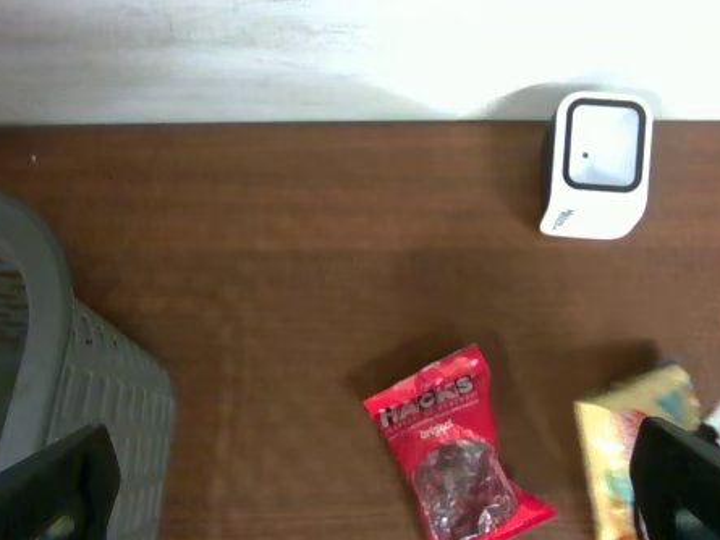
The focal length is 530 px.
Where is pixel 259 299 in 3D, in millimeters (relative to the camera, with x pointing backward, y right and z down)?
(-535, -100, 30)

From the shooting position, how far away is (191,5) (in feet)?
1.466

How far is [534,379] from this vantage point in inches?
19.57

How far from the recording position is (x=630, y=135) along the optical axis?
1.585 ft

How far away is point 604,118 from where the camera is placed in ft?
1.591

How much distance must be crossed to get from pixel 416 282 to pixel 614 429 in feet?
0.729

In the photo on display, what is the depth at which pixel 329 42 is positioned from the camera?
0.485 meters

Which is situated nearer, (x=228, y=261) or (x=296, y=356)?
(x=296, y=356)

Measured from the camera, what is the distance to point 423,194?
22.20 inches

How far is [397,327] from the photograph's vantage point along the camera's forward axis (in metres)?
0.519

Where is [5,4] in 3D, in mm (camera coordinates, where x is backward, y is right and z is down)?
(-451, -301, -226)

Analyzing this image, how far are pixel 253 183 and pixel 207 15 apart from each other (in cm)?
17.5

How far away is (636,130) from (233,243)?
1.354 ft

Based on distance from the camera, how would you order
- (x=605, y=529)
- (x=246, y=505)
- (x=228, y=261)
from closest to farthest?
1. (x=605, y=529)
2. (x=246, y=505)
3. (x=228, y=261)

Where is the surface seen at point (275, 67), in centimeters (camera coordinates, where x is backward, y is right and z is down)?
(-51.9, -8.3, -20.0)

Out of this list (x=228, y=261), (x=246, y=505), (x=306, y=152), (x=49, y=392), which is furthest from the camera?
(x=306, y=152)

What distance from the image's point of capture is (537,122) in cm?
58.7

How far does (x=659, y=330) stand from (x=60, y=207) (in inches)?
25.05

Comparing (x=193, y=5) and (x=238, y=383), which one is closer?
(x=193, y=5)

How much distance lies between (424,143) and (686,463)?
0.533 metres

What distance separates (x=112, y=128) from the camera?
60.7cm

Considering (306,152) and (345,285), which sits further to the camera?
(306,152)

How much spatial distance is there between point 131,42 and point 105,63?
0.047 metres
